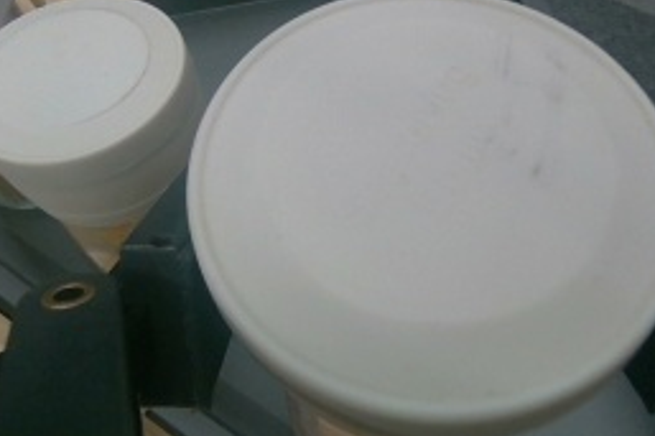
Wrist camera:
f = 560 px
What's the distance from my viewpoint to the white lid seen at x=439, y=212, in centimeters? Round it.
7 cm
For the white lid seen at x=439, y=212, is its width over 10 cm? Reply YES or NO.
NO
